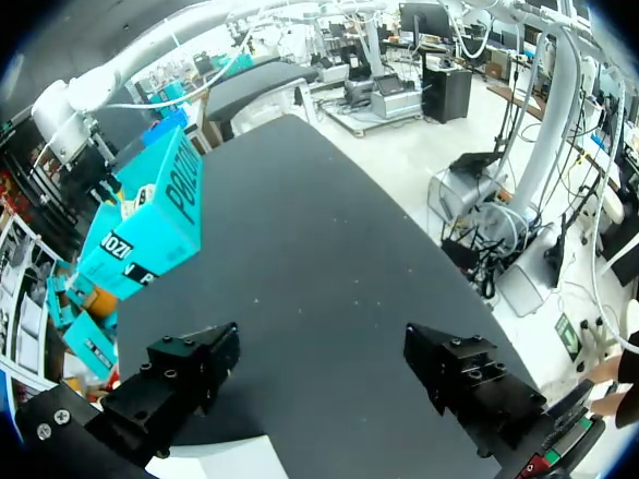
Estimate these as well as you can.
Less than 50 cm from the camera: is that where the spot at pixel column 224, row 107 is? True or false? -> False
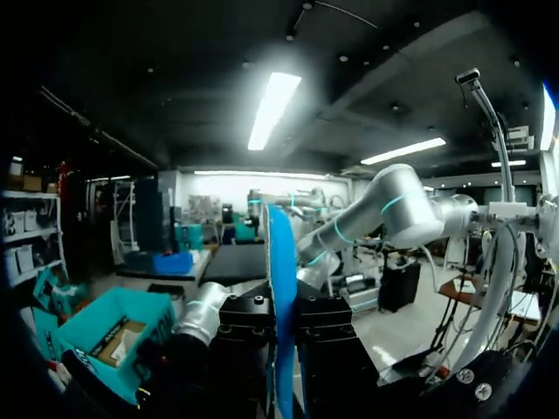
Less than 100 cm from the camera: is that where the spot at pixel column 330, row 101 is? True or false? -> False
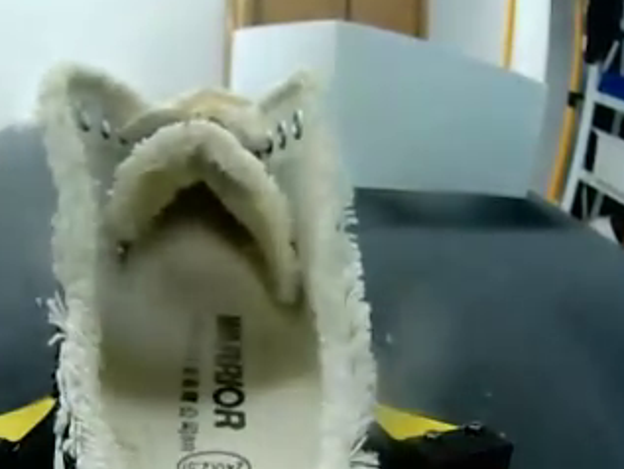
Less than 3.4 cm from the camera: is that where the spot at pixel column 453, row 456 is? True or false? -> False
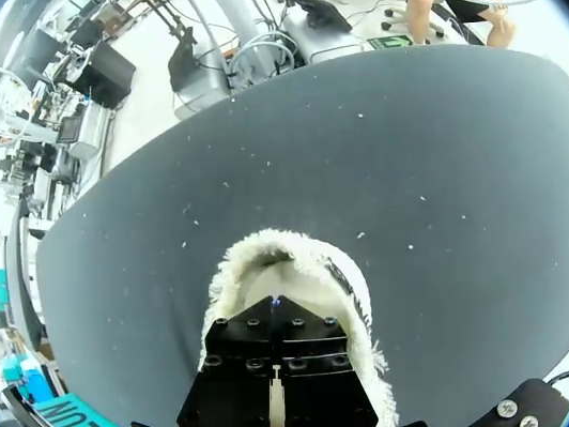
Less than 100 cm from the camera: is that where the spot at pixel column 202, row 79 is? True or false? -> True
